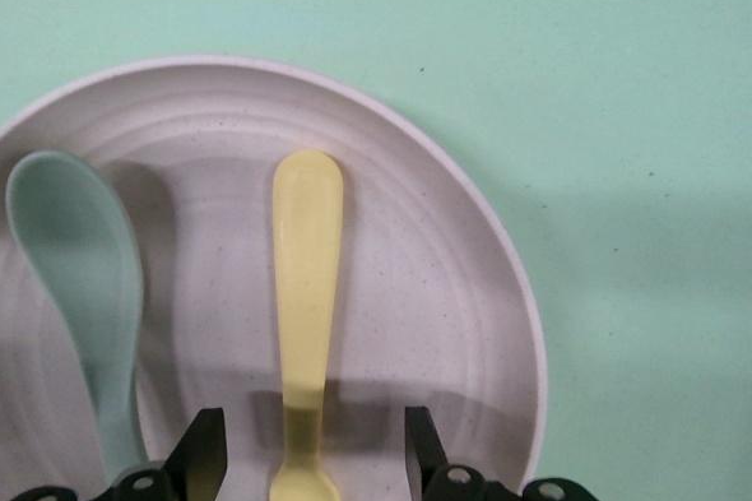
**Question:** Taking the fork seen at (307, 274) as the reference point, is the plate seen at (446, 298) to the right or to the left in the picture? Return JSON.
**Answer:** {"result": "right"}

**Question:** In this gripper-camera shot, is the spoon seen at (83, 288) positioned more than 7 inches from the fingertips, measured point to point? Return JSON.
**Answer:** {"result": false}

